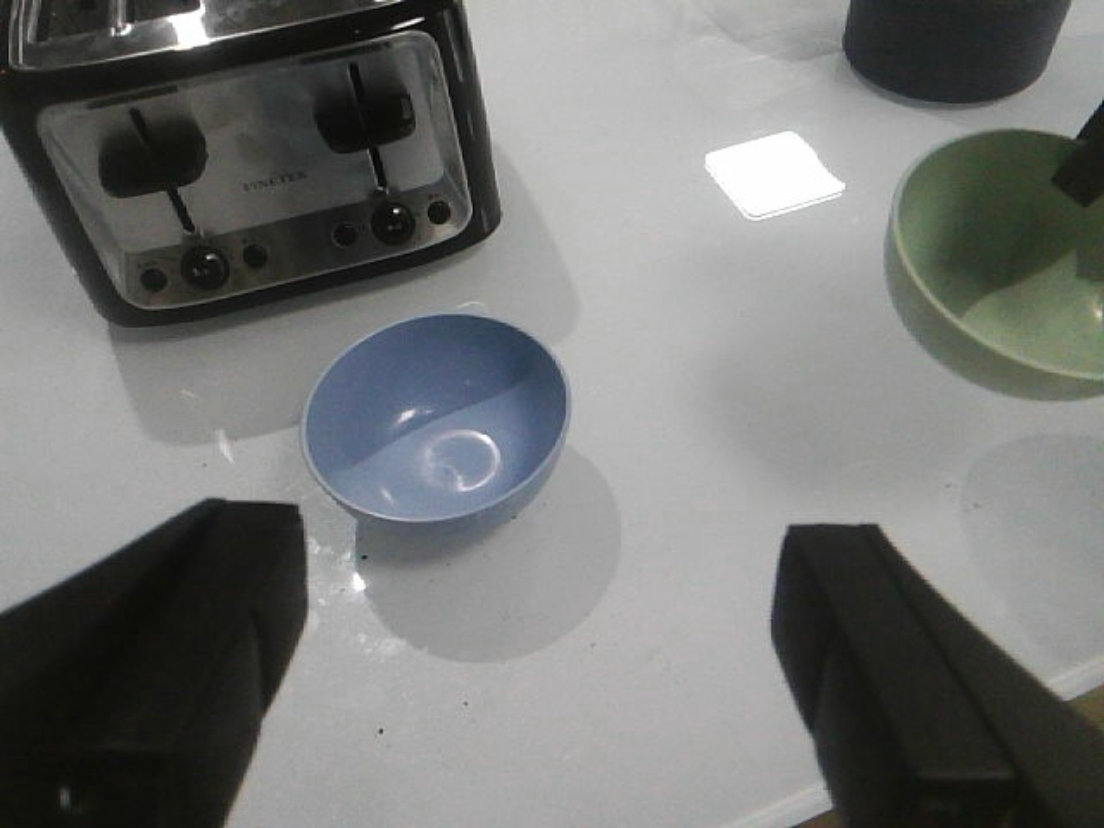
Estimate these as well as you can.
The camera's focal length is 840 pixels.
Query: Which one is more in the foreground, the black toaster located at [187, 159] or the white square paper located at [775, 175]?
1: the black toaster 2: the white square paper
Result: 1
